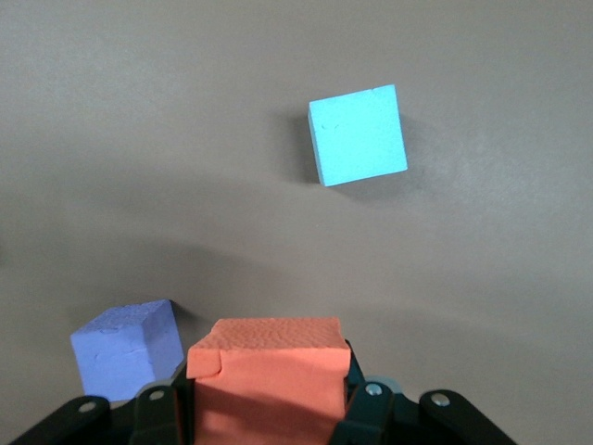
the light blue block at column 355, row 127 span across: 6.1 cm.
depth at the light blue block at column 355, row 127: 24.6 cm.
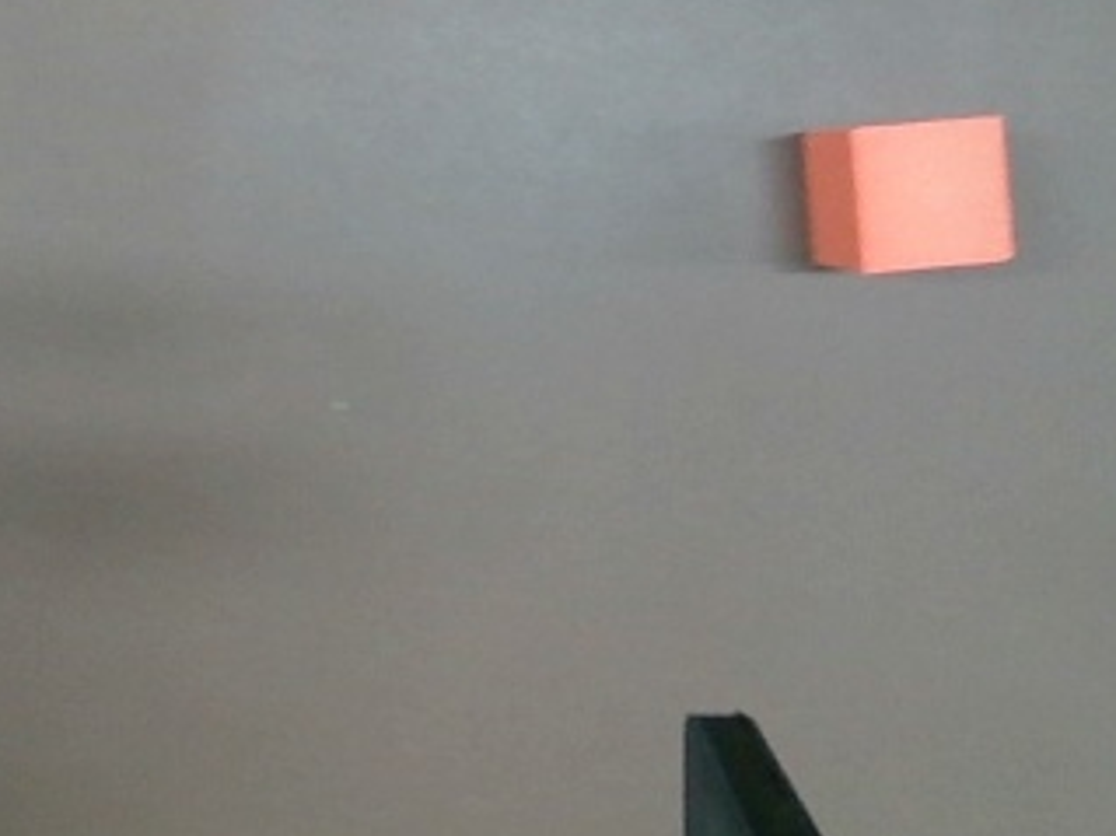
the orange block at column 904, row 197 span across: 7.8 cm.
depth at the orange block at column 904, row 197: 54.1 cm.
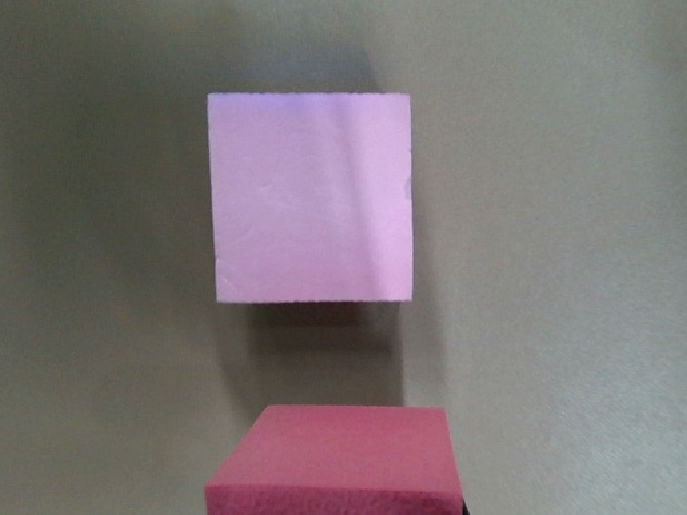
the pink block at column 311, row 168 span across: 6.0 cm.
depth at the pink block at column 311, row 168: 15.4 cm.
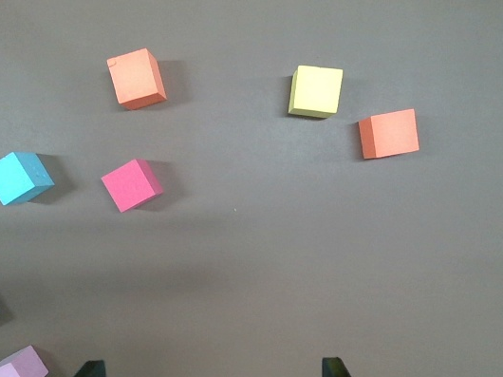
depth at the orange block at column 135, row 70: 51.3 cm.
